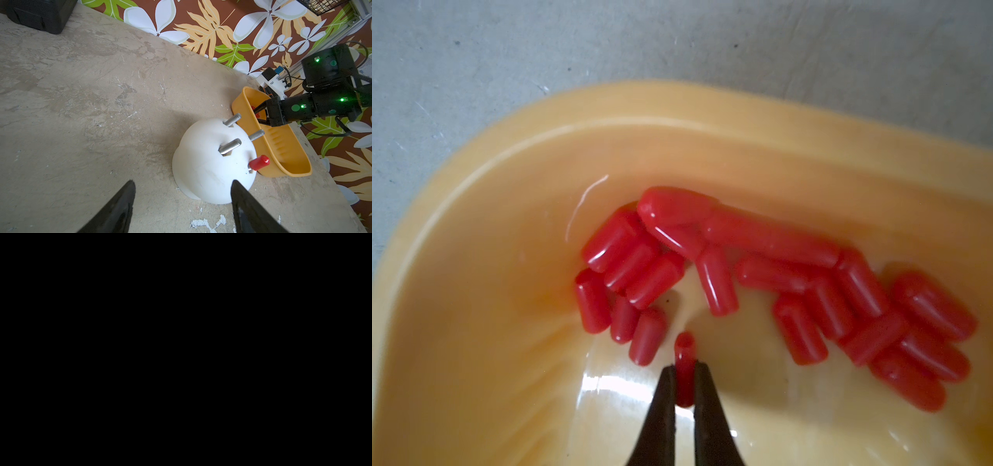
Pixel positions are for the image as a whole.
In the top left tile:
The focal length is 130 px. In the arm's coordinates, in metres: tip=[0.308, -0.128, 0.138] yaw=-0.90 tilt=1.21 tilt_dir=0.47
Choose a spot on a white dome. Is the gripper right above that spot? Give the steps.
White dome: at (201, 165)
Going straight down, the gripper lands at: (143, 208)
Offset right in the image ≈ 0.042 m
Offset up in the image ≈ 0.033 m
Image right, in the arm's axes = (cos(yaw), sin(yaw)) = (cos(-0.90), sin(-0.90)) = (0.622, -0.783)
Image up, in the arm's axes = (-sin(yaw), cos(yaw)) = (0.783, 0.622)
Move = offset right × image right + offset up × image up = 0.042 × (0.622, -0.783) + 0.033 × (0.783, 0.622) = (0.052, -0.012) m
Target = tip + move = (0.308, -0.128) + (0.052, -0.012) = (0.360, -0.140) m
Length of the move = √(0.052² + (-0.012)²) = 0.053 m
Lined up (within 0.02 m)? 0.053 ≥ 0.02, so no
